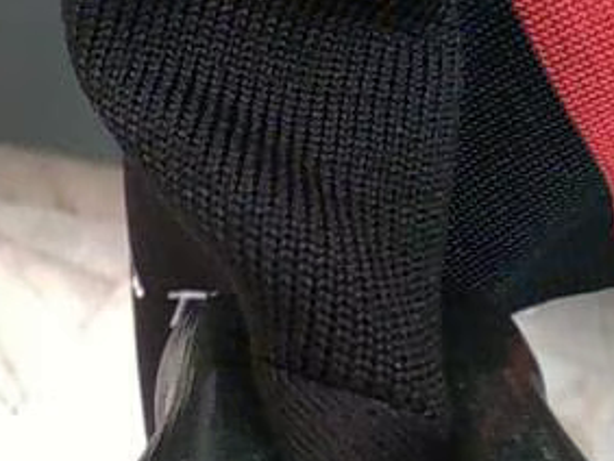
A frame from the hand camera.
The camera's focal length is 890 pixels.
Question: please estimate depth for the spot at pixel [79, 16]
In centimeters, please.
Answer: 6.8 cm

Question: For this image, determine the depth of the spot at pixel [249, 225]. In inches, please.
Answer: 2.5 in

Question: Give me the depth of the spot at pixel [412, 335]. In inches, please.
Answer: 2.5 in

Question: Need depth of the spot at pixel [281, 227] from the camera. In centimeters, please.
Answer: 6.4 cm

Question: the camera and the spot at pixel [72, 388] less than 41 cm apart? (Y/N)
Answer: N

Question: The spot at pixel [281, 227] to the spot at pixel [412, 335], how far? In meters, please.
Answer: 0.012 m

